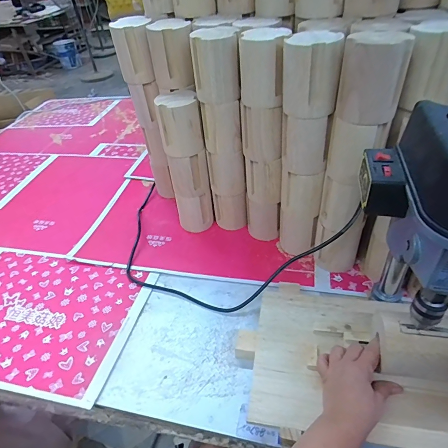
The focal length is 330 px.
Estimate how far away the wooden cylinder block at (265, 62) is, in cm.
51.5
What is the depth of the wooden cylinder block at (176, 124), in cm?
61.5
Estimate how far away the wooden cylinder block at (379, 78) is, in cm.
43.7
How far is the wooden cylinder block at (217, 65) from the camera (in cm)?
54.9
